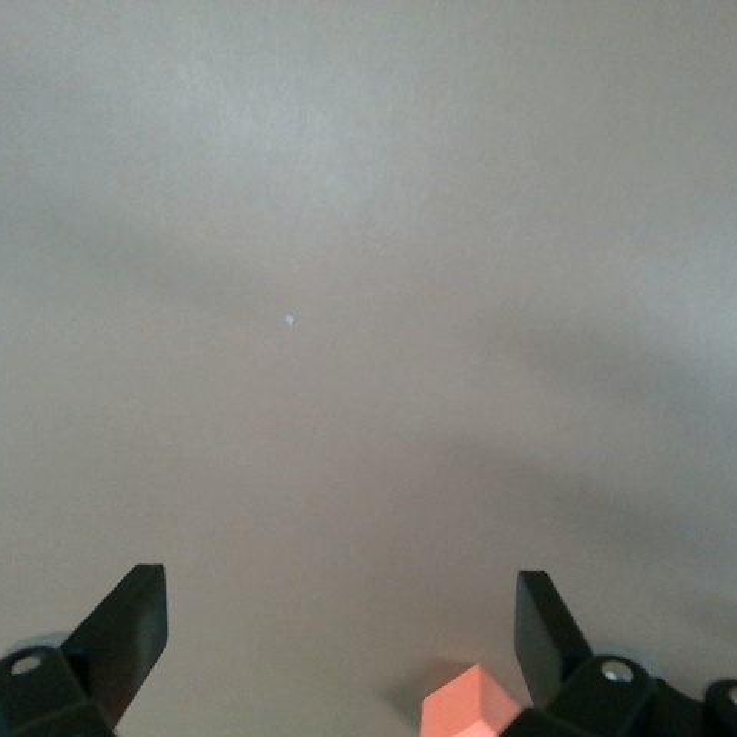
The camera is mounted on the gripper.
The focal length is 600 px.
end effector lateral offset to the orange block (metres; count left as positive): -0.079
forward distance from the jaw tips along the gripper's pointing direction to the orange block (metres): 0.260
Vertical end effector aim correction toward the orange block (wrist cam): down
